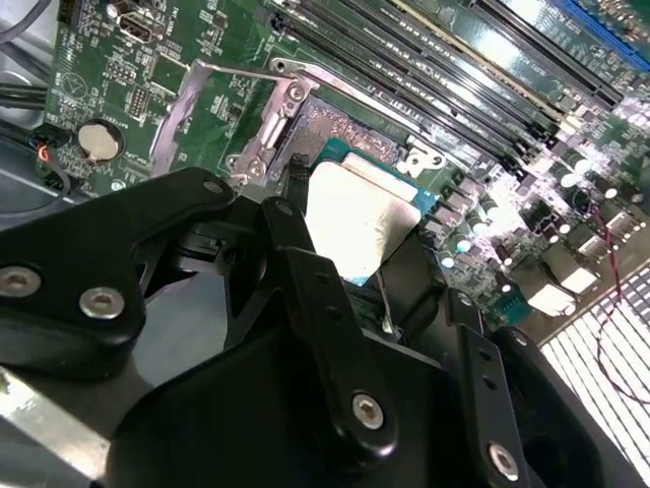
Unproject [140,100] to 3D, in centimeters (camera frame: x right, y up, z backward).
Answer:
(-9.2, 7.1, -20.1)

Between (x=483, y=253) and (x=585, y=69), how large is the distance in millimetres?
112

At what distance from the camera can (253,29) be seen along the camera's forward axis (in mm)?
182

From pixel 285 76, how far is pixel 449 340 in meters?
0.13

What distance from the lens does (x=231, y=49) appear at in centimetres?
18.6

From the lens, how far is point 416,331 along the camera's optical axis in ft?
0.40

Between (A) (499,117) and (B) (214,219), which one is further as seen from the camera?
(A) (499,117)

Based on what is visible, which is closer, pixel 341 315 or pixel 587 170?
pixel 341 315

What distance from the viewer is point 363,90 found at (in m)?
0.19

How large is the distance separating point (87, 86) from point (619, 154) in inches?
10.86

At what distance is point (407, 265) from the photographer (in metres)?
0.14

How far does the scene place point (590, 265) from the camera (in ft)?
0.75

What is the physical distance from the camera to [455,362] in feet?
0.29

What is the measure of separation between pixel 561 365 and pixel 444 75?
17.4 cm

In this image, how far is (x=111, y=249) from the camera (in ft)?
0.23

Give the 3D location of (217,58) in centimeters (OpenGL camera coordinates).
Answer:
(-5.0, 8.6, -18.9)

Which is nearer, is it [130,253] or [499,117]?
[130,253]

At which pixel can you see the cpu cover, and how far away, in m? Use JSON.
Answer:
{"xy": [272, 115], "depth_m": 0.198}
